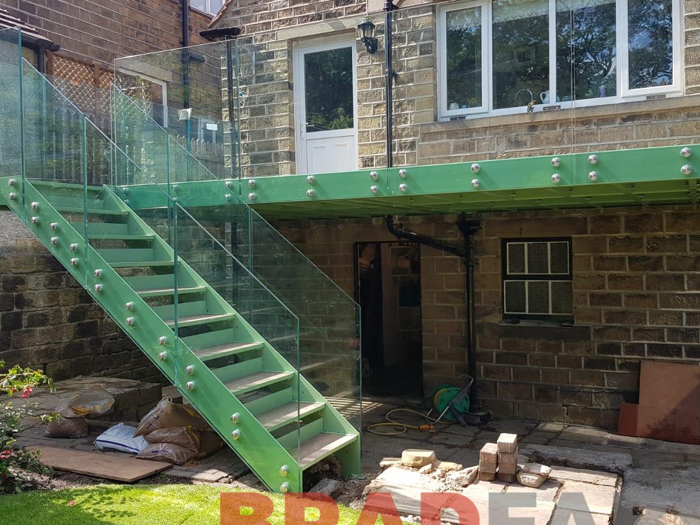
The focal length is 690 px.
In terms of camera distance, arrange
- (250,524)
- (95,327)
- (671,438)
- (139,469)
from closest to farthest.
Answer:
(250,524), (139,469), (671,438), (95,327)

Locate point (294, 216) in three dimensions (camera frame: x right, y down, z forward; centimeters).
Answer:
(-75, -63, 937)

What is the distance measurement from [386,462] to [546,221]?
3756 mm

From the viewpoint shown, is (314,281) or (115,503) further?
(314,281)

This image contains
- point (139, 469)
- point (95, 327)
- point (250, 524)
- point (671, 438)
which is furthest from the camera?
point (95, 327)

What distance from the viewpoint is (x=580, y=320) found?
26.9ft

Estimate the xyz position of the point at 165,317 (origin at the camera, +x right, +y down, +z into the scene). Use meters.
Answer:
(-1.69, 0.51, 6.36)

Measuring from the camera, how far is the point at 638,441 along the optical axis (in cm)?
752

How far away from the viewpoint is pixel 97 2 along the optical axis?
40.0 ft

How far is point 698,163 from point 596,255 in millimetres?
2893

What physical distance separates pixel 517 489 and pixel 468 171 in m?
2.76

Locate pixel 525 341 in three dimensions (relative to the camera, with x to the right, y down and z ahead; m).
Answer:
(2.18, 0.98, 8.53)

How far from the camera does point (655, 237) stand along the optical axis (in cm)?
775

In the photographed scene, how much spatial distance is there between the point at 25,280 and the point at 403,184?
5.71 m

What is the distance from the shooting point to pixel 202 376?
234 inches

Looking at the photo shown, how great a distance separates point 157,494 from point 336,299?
2.32 meters

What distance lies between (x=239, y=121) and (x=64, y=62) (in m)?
4.89

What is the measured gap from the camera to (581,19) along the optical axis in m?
5.93

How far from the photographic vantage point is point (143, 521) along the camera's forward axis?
5.01 metres

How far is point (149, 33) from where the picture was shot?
1336cm

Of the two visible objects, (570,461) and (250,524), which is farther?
(570,461)

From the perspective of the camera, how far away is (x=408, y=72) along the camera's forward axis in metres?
6.96

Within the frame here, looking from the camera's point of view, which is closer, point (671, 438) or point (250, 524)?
point (250, 524)
